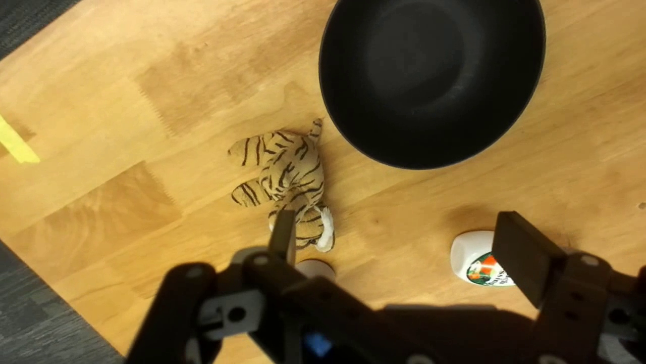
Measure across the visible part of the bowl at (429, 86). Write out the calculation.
True span ~ 16.9 cm
Opposite edges: (320, 84), (537, 84)
Span in the image = 537 - 320 = 217 px
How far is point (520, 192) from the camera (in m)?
0.399
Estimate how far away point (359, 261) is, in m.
0.450
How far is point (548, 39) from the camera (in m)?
0.334
